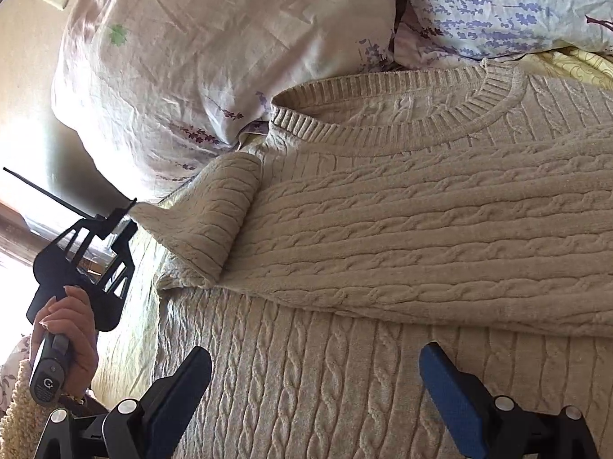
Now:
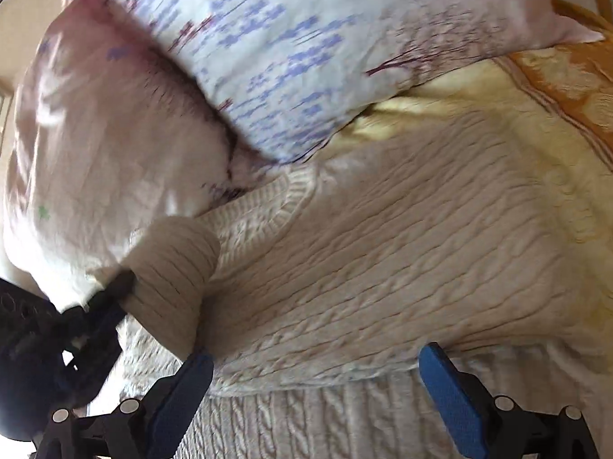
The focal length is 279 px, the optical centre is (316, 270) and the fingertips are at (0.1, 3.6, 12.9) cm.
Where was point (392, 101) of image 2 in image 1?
[593, 56]
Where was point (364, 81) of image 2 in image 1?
[583, 23]
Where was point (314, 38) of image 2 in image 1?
out of view
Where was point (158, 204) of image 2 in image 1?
[296, 44]
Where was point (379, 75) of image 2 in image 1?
[597, 27]
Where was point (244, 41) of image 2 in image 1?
out of view
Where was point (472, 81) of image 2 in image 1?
out of view
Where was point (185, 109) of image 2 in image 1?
out of view
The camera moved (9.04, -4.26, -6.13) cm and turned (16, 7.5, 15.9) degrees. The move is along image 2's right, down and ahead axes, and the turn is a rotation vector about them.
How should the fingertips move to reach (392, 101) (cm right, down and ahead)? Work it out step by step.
In image 1: (593, 56)
Lens distortion: too large to triangulate
Depth by eye ≈ 21.8 cm
Right of the camera ≈ 7.2 cm
Down from the camera ≈ -15.9 cm
From the fingertips = (right, down, depth) - fingertips = (7.2, -15.9, 21.8) - (0.1, 3.6, 12.9) = (7.1, -19.5, 8.9) cm
Would closing now pinch that exact spot? no
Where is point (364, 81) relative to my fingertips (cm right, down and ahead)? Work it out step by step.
In image 1: (583, 23)
Lens distortion: too large to triangulate
Depth by eye ≈ 19.3 cm
Right of the camera ≈ 4.1 cm
Down from the camera ≈ -16.0 cm
From the fingertips = (right, down, depth) - fingertips = (4.1, -16.0, 19.3) - (0.1, 3.6, 12.9) = (4.0, -19.6, 6.4) cm
Would closing now pinch that exact spot? no
